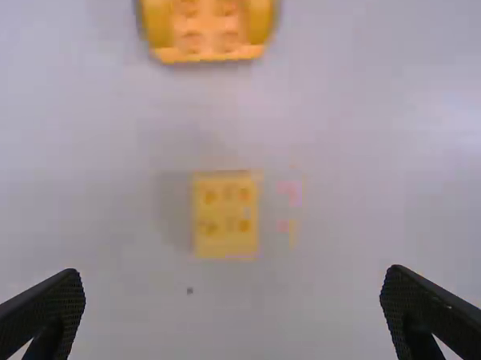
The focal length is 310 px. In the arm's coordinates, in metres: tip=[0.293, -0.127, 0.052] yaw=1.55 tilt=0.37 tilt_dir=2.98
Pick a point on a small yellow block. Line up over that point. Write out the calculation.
Small yellow block: at (226, 195)
Where the gripper would land: (226, 226)
Error right in the picture ≈ 0.001 m
Error up in the picture ≈ 0.016 m
Picture right, in the arm's axes = (cos(yaw), sin(yaw)) = (cos(1.55), sin(1.55)) = (0.021, 1.000)
Picture up, in the arm's axes = (-sin(yaw), cos(yaw)) = (-1.000, 0.021)
Move = error right * picture right + error up * picture up = 0.001 * (0.021, 1.000) + 0.016 * (-1.000, 0.021) = (-0.016, 0.001) m
New position = tip + move = (0.293, -0.127) + (-0.016, 0.001) = (0.277, -0.126) m
Distance to move = sqrt((-0.016)^2 + 0.001^2) = 0.016 m
Lined up to begin with (within 0.02 m)? 0.016 < 0.02, so yes
